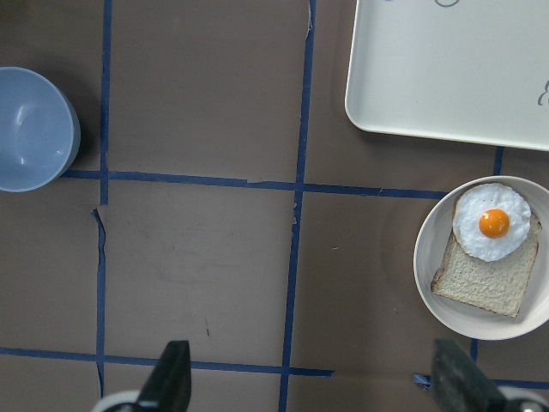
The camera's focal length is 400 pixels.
**Question:** Suppose the picture is rotated 270 degrees counterclockwise. Is the plate at (473, 322) then in the bottom or top half?
**Answer:** bottom

**Question:** If you push the bread at (492, 287) toward the centre of the photo, on which side of it are you, right or left?
**Answer:** right

